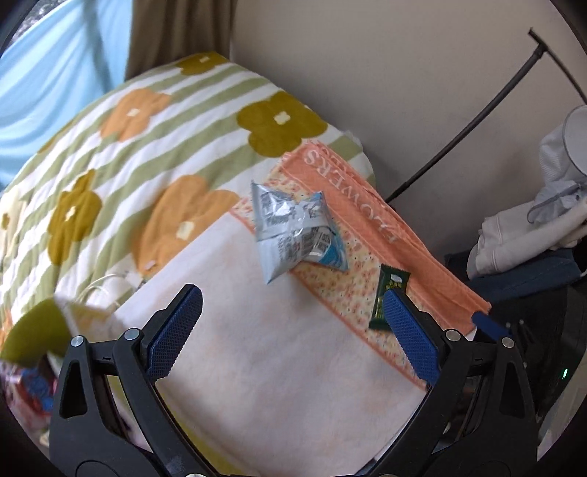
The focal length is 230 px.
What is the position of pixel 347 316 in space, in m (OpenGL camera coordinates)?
(0.067, -0.113, -0.261)

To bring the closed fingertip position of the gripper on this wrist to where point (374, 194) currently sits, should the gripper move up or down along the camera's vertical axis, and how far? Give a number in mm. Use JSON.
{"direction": "up", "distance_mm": 79}

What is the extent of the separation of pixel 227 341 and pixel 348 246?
0.198 meters

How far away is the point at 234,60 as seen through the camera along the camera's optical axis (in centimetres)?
87.5

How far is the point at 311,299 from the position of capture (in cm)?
26.6

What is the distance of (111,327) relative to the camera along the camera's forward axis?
205 millimetres

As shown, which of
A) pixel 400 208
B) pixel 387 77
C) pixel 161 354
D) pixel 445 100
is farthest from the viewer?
pixel 400 208

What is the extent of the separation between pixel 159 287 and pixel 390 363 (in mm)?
315

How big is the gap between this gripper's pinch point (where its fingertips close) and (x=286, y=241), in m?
0.094

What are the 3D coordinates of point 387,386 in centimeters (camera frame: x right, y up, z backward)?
(12.1, -20.8, -22.2)

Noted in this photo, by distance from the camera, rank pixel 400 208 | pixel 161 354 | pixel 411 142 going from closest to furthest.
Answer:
pixel 161 354 → pixel 411 142 → pixel 400 208

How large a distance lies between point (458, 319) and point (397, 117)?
591 millimetres

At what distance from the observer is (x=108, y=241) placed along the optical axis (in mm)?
394

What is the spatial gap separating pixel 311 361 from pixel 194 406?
15.0 cm

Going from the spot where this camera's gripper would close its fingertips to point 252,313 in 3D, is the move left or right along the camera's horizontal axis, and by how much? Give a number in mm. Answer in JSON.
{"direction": "left", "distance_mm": 47}

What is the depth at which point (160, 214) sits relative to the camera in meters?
0.459

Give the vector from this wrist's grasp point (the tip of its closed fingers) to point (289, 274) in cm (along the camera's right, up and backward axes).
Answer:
(-0.5, -2.5, -14.6)

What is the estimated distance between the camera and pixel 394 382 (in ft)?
0.736

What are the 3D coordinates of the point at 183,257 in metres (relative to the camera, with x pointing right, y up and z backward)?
(-0.145, -0.042, -0.272)

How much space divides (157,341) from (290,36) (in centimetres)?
92.9

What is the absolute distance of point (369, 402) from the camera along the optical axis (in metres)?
0.210

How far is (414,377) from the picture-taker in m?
0.229

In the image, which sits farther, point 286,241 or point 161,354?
point 286,241

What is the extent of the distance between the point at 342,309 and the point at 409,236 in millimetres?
128

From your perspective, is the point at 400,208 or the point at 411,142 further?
the point at 400,208

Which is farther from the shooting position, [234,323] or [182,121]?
[182,121]

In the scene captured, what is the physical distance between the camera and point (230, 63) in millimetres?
759
